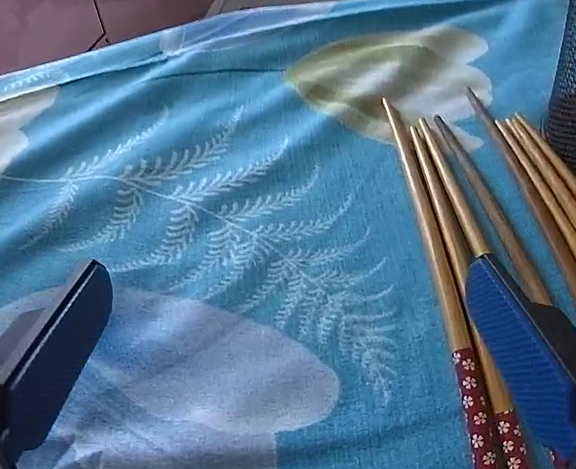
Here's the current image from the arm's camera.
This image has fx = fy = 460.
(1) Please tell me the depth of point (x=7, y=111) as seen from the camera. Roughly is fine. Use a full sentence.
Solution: In this image, the depth of point (x=7, y=111) is roughly 29cm.
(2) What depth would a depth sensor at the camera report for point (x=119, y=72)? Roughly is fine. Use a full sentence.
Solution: The camera is separated from point (x=119, y=72) by 30cm.
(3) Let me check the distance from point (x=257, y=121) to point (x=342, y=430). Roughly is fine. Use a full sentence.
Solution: The distance of point (x=257, y=121) from point (x=342, y=430) is about 17cm.
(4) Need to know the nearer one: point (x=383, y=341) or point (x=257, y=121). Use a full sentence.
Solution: Looking at point (x=383, y=341) and point (x=257, y=121), the camera sits closer to point (x=383, y=341).
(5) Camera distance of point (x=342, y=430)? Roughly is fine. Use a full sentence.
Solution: The range from the camera to point (x=342, y=430) is 15cm.
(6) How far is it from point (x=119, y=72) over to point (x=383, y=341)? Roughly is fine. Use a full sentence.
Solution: The direct distance between point (x=119, y=72) and point (x=383, y=341) works out to 25cm.
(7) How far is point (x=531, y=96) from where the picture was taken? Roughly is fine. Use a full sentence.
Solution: Looking through the camera, point (x=531, y=96) is about 24cm away.
